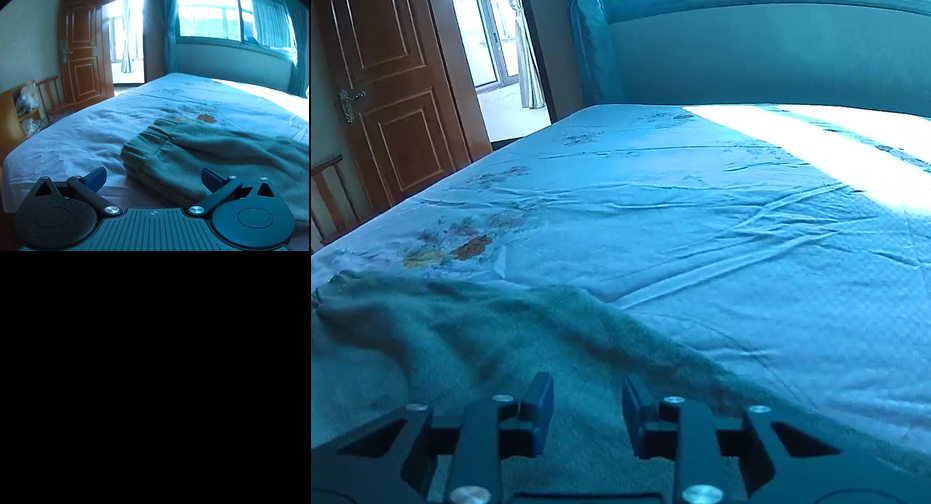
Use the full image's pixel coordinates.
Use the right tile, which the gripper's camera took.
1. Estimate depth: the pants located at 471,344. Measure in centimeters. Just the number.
28.1
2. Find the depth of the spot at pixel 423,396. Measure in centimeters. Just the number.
24.3
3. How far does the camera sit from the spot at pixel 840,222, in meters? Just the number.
0.385
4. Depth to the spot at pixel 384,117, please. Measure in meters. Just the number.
1.865
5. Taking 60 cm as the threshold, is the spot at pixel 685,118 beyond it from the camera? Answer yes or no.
yes
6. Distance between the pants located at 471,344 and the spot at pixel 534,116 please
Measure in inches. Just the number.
150.1
